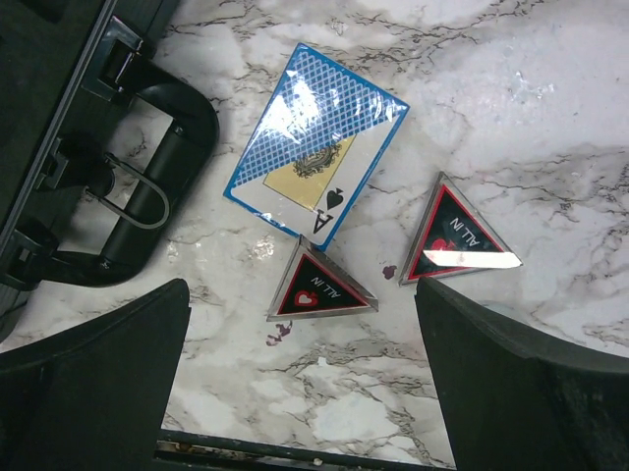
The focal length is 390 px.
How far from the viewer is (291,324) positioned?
252 mm

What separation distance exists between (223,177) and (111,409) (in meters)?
0.161

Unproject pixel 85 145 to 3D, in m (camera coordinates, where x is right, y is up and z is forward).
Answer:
(-0.121, 0.048, 0.198)

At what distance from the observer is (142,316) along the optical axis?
0.110 metres

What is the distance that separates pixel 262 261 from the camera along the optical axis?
24.3cm

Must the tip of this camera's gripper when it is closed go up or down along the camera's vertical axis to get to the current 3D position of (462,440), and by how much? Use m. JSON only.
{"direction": "down", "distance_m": 0.035}

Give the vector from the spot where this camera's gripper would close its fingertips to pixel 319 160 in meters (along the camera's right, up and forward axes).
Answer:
(0.007, 0.060, 0.053)

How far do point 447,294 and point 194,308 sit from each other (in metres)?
0.186

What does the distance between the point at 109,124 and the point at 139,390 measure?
0.161 metres

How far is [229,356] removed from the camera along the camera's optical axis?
0.263 m

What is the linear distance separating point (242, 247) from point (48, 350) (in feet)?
0.535

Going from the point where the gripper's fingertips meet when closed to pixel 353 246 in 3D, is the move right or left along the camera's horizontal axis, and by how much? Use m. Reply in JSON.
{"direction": "right", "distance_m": 0.027}

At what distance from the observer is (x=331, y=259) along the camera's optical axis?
0.775ft

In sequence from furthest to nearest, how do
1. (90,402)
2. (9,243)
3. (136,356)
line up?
1. (9,243)
2. (136,356)
3. (90,402)

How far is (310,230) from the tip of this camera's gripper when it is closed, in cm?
6.8

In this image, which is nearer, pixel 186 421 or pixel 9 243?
pixel 9 243

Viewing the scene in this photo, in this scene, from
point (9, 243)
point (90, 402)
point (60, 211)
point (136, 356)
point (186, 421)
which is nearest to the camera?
point (90, 402)

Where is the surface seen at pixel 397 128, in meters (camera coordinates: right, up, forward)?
(0.040, 0.056, 0.195)

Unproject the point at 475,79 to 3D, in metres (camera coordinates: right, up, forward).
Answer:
(0.084, 0.085, 0.204)

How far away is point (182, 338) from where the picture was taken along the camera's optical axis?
0.141m

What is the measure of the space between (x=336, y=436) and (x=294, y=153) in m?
0.197

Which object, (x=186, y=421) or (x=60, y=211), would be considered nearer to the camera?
(x=60, y=211)

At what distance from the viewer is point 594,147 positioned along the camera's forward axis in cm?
20.5

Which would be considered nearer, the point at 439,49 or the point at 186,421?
the point at 439,49

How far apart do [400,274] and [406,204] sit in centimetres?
4.3

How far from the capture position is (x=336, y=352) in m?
0.253

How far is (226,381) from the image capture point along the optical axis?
26.8 cm
